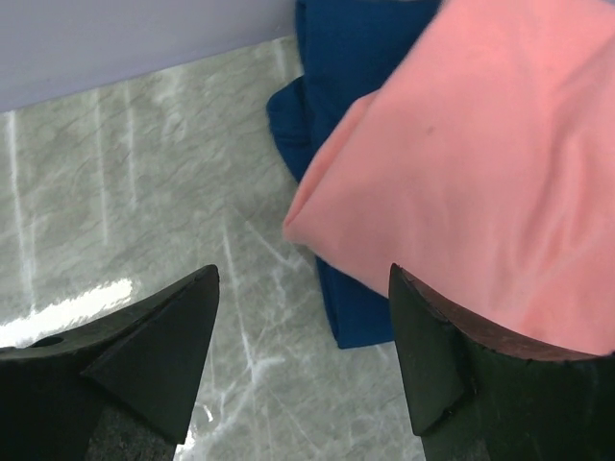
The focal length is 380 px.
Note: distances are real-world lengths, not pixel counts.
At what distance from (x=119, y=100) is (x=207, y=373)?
174mm

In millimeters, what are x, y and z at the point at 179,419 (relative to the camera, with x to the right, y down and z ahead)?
(-39, 55, 107)

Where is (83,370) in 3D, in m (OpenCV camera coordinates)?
(-0.040, 0.024, 0.064)

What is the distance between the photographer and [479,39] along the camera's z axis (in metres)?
0.218

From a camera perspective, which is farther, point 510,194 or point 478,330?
point 510,194

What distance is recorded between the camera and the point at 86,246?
219 mm

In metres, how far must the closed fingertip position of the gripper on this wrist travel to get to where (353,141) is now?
0.090

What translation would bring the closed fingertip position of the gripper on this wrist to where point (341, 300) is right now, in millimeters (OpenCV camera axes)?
(22, 26, 86)

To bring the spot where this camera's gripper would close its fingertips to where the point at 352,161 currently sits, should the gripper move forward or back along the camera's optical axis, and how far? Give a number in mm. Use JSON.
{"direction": "forward", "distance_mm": 55}

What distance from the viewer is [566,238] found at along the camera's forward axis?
21.6 cm

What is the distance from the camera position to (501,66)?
0.218m

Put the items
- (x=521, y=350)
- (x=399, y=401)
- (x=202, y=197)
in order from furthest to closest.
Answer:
(x=399, y=401), (x=202, y=197), (x=521, y=350)

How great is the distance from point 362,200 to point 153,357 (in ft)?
0.461

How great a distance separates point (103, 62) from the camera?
0.208 meters

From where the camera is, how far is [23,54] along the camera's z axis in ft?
0.594

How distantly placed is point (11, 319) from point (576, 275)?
0.328 metres

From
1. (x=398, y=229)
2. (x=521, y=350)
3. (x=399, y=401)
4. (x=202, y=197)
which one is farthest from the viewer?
(x=399, y=401)

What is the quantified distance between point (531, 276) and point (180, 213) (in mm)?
214

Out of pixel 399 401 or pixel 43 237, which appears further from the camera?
pixel 399 401

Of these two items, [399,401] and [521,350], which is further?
[399,401]

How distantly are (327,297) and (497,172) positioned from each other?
128 millimetres

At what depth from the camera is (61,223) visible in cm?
21.6

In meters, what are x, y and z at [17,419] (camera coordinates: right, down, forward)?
(-0.044, 0.028, 0.055)

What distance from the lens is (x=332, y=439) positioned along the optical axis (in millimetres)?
252

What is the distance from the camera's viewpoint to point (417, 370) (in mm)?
106

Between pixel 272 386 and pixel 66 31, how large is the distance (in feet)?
0.739

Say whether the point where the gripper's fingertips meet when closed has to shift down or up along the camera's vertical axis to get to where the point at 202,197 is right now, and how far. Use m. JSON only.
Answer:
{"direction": "up", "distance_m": 0.038}
